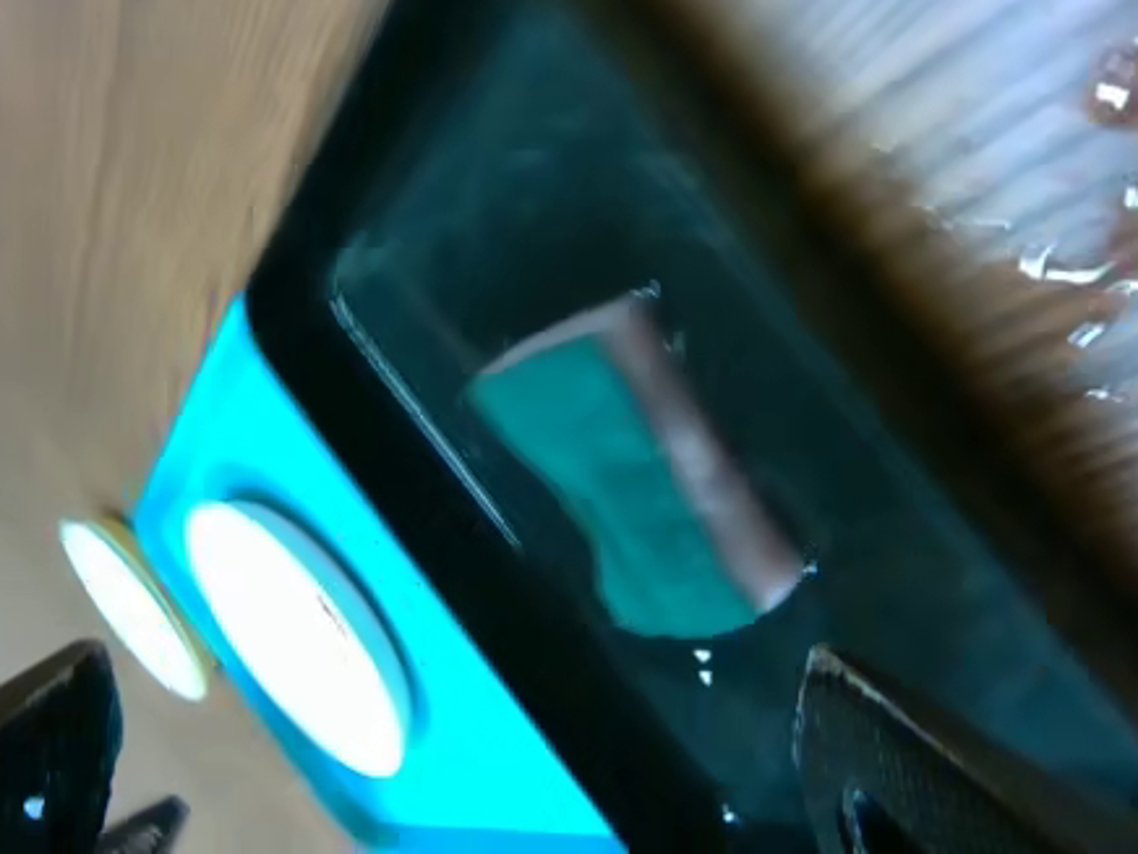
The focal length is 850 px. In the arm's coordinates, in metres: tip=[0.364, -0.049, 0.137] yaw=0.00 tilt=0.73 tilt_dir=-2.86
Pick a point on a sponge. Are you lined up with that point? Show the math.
Sponge: at (632, 500)
Going straight down, the gripper lands at: (885, 253)
Offset right in the picture: about -0.049 m
Offset up in the picture: about -0.103 m
Picture right, in the arm's axes = (cos(yaw), sin(yaw)) = (cos(0.00), sin(0.00)) = (1.000, 0.000)
Picture up, in the arm's axes = (-sin(yaw), cos(yaw)) = (0.000, 1.000)
Move = offset right * picture right + offset up * picture up = -0.049 * (1.000, 0.000) + (-0.103) * (0.000, 1.000) = (-0.049, -0.103) m
New position = tip + move = (0.364, -0.049) + (-0.049, -0.103) = (0.315, -0.152) m
Distance to move = sqrt((-0.049)^2 + (-0.103)^2) = 0.114 m
Lined up (within 0.02 m)? 0.114 >= 0.02, so no
